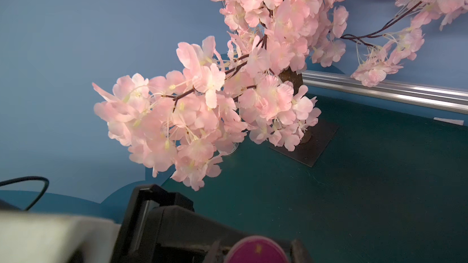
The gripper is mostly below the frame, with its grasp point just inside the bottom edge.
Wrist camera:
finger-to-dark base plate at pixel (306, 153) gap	43 centimetres
